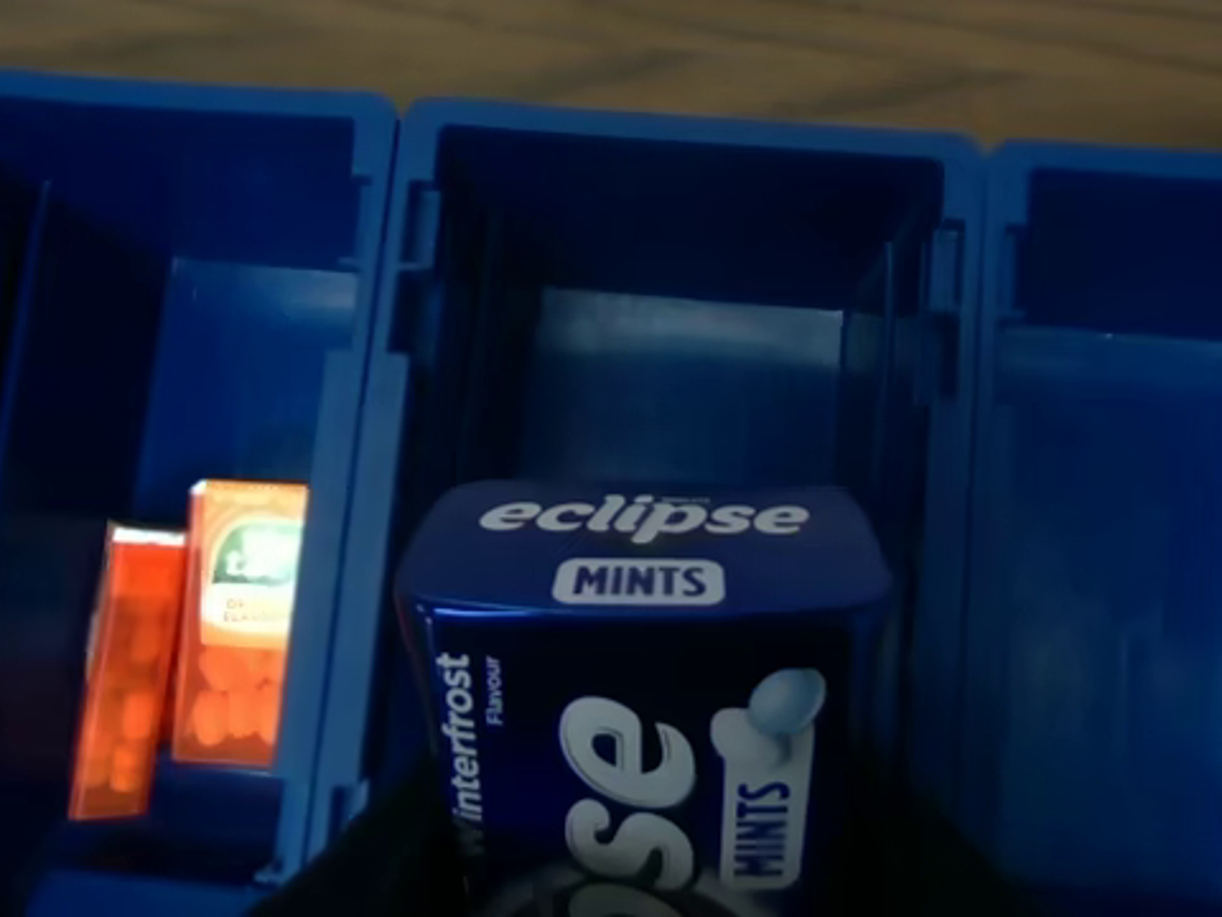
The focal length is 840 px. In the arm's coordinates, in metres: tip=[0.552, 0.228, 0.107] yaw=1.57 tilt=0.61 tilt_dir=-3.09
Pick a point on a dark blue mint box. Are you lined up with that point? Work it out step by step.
Dark blue mint box: at (635, 689)
Where the gripper would land, going straight down: (672, 722)
Gap right in the image ≈ -0.001 m
Gap up in the image ≈ 0.009 m
Image right, in the arm's axes = (cos(yaw), sin(yaw)) = (cos(1.57), sin(1.57)) = (0.001, 1.000)
Image up, in the arm's axes = (-sin(yaw), cos(yaw)) = (-1.000, 0.001)
Move = gap right · image right + gap up · image up = -0.001 · (0.001, 1.000) + 0.009 · (-1.000, 0.001) = (-0.009, -0.001) m
Target = tip + move = (0.552, 0.228) + (-0.009, -0.001) = (0.543, 0.227) m
Distance to move = √((-0.009)² + (-0.001)²) = 0.009 m
Lined up (within 0.02 m)? 0.009 < 0.02, so yes
